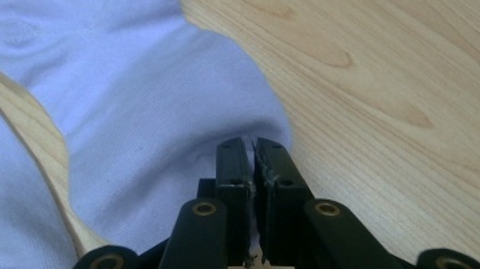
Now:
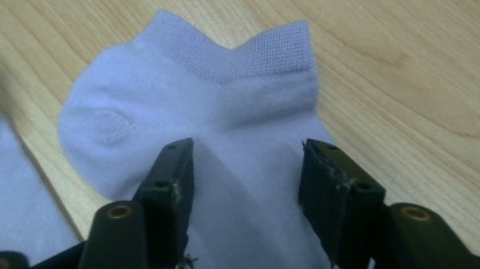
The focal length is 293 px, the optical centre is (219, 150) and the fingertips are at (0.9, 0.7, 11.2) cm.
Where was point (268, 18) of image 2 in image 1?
out of view
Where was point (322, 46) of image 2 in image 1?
[228, 4]
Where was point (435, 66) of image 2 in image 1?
[313, 17]
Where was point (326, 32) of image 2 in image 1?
out of view
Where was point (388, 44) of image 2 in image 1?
[278, 2]
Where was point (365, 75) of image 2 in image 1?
[260, 24]
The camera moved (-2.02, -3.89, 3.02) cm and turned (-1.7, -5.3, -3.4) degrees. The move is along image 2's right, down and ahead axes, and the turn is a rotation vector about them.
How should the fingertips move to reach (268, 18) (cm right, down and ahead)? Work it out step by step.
In image 1: out of view, so can't triangulate
Depth ≈ 12.7 cm
Right of the camera = (x - centre x) × depth / focal length = (268 - 219) × 12.7 / 293 = 2.1 cm
Down from the camera = (y - centre y) × depth / focal length = (18 - 150) × 12.7 / 293 = -5.7 cm
Offset = (right, down, depth) - fingertips = (2.1, -5.7, 12.7) - (0.9, 0.7, 11.2) = (1.2, -6.4, 1.5) cm
Between the fingers? no
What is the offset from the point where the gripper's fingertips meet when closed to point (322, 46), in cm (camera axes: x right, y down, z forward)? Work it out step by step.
In image 1: (228, 4)
Lens distortion: small
Corrected for the turn = (228, 4) rotated by (1.7, 5.3, 3.4) degrees = (265, -7)
Disparity in x = 265 - 322 = -57 px
Pixels from centre = 265 - 219 = 46 px
Depth = (focal length × move right - pixels from centre × move ahead) / disparity = (293 × (-2.02) - 46 × 3.02) / (-57) = (-591.86 - 138.92) / (-57) = -730.78 / (-57) = 12.8 cm
Right of the camera = (x - centre x) × depth / focal length = (322 - 219) × 12.8 / 293 = 4.5 cm
Down from the camera = (y - centre y) × depth / focal length = (46 - 150) × 12.8 / 293 = -4.5 cm
Offset = (right, down, depth) - fingertips = (4.5, -4.5, 12.8) - (0.9, 0.7, 11.2) = (3.6, -5.2, 1.6) cm
Between the fingers? no
